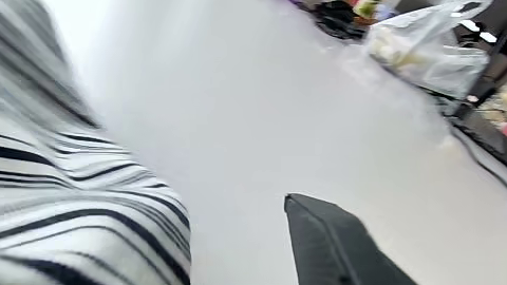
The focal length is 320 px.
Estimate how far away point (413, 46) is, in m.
0.74
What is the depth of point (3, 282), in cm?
6.6
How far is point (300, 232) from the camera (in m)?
0.08
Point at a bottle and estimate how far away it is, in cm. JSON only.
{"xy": [370, 0], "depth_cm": 98.1}
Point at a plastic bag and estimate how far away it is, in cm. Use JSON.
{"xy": [412, 43], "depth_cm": 73.6}
